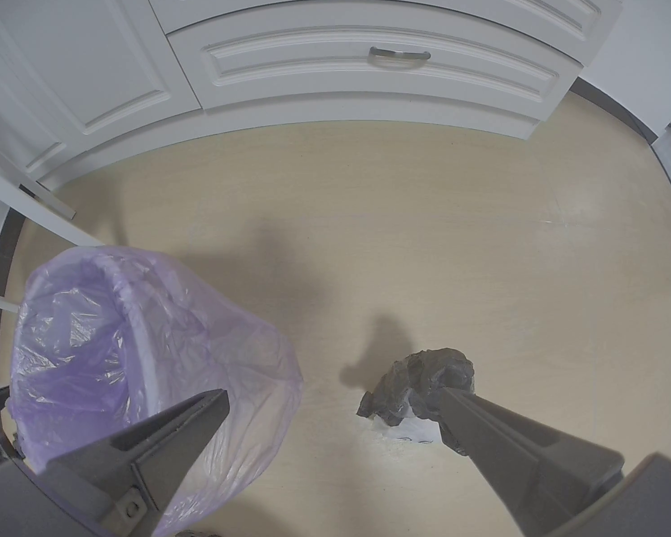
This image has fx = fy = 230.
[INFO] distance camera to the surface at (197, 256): 38.2 centimeters
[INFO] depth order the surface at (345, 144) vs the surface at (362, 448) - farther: The surface at (345, 144)
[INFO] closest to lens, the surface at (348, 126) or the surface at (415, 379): The surface at (415, 379)
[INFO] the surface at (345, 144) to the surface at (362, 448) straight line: 54.4 centimeters
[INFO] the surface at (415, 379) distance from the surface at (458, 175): 40.9 centimeters
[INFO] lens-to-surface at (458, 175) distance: 42.8 centimeters
